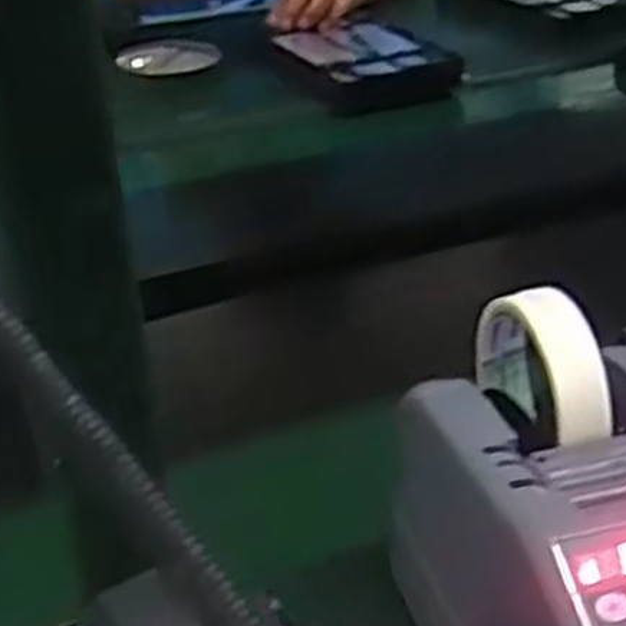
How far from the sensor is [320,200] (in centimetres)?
151.5

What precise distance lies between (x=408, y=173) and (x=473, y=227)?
111 mm

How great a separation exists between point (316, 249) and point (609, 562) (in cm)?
120.6

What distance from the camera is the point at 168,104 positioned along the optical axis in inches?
58.29

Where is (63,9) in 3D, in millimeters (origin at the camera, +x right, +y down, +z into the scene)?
(-76, -92, 353)

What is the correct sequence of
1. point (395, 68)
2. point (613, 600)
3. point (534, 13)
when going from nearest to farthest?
point (613, 600), point (395, 68), point (534, 13)

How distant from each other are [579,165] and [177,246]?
546 millimetres

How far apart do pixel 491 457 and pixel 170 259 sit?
1183 mm

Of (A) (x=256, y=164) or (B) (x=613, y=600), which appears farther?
(A) (x=256, y=164)

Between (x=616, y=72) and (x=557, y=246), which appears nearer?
(x=616, y=72)

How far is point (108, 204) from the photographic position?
1.238ft

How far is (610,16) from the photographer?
1.400m

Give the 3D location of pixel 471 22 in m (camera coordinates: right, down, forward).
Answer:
(0.211, -0.385, 1.497)

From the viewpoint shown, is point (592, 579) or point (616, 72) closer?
point (592, 579)

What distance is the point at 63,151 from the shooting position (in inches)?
14.34

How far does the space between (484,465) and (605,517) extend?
1.98 inches

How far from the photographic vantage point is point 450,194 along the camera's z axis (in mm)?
1470

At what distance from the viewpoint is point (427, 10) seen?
1.568 meters

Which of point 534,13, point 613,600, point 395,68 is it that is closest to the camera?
point 613,600

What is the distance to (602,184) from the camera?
4.457 ft

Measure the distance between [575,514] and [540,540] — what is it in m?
0.016

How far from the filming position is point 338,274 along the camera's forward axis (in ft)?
5.072

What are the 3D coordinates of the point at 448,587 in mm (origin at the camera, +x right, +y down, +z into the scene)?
(54, 109, 438)
